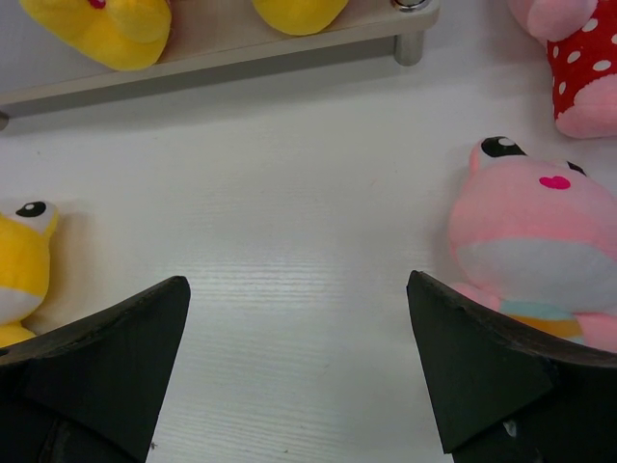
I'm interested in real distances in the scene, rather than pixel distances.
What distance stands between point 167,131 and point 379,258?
0.245 metres

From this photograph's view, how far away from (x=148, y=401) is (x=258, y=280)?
0.684 ft

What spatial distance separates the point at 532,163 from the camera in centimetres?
22.8

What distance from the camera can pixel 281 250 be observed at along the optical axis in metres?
0.323

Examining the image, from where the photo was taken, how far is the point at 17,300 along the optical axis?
0.305m

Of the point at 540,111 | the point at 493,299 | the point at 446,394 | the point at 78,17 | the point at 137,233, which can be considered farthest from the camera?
the point at 137,233

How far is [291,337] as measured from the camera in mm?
303

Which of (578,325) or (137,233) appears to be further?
(137,233)

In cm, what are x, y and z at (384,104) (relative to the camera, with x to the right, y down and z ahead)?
(6.5, -11.4, 33.4)

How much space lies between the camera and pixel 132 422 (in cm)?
10.2

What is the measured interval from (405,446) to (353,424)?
0.039 metres

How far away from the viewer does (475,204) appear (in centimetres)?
22.4

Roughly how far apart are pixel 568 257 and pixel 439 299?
122 millimetres

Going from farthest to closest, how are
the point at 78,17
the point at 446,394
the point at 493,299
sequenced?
the point at 78,17 → the point at 493,299 → the point at 446,394

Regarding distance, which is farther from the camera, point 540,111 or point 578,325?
point 540,111

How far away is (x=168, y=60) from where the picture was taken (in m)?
0.315

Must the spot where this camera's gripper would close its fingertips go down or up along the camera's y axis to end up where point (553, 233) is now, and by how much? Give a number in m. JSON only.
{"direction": "up", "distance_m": 0.019}

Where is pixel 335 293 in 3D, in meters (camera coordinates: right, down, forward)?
(0.020, 0.047, 0.304)

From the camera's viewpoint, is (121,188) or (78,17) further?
(121,188)

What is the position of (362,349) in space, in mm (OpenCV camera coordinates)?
(40, 88, 289)

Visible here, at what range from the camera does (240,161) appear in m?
0.353

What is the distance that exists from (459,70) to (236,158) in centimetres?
21.1

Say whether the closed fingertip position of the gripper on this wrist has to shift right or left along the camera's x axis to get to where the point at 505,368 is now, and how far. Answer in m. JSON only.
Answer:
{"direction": "right", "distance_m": 0.044}

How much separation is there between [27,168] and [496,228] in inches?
18.24

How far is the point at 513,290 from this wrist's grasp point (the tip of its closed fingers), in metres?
0.131

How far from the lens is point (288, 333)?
0.305 meters

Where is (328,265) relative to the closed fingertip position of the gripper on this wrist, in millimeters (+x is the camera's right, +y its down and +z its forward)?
(20, 6, 162)
